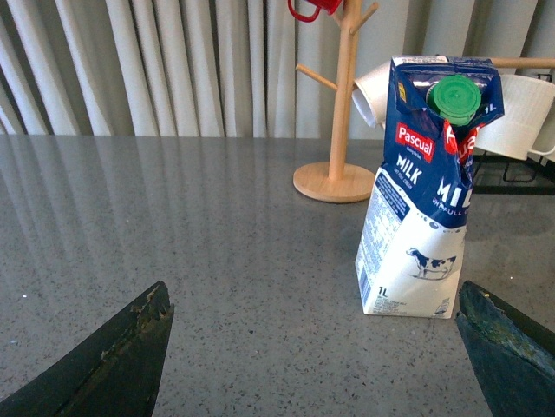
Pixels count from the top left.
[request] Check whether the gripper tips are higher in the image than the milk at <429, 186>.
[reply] No.
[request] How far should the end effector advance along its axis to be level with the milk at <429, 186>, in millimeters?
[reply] Approx. 127 millimeters.
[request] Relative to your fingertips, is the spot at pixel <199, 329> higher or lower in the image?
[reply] Lower.
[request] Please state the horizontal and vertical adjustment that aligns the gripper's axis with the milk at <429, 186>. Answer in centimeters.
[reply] Right by 9.1 centimeters, then down by 2.8 centimeters.
